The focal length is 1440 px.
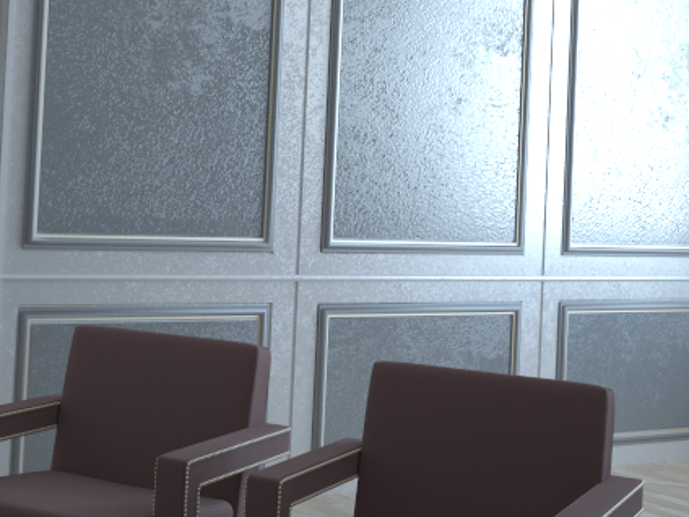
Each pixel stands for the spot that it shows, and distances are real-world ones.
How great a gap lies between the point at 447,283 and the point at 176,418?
1.92 meters

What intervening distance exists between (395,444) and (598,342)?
256cm

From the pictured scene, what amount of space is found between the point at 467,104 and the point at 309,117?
64cm

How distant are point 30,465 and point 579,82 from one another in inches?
92.3

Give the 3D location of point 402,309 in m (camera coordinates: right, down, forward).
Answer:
(0.18, 0.16, 4.63)

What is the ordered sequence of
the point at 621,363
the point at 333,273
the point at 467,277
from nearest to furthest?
the point at 333,273, the point at 467,277, the point at 621,363

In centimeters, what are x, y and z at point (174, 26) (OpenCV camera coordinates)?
(-48, -66, 406)

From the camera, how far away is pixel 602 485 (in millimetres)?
2607

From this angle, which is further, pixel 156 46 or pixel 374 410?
pixel 156 46

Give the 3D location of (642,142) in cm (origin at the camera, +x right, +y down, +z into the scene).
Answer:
(106, -42, 528)

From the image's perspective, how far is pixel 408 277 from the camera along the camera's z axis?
15.3 feet

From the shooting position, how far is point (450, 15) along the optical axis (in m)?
4.69

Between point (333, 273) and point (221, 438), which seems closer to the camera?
point (221, 438)

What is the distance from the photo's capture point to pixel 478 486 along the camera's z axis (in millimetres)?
2705

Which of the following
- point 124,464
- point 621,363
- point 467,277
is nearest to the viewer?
point 124,464

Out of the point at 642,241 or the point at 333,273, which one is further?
the point at 642,241

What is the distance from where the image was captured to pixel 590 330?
5.18m

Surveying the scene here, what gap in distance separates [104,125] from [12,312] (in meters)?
0.57

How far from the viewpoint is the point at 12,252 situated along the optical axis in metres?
3.80

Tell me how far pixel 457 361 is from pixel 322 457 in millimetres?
2176

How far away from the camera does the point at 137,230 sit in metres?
4.04

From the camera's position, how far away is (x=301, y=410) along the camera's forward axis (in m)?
4.44

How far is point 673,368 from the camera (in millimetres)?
5458
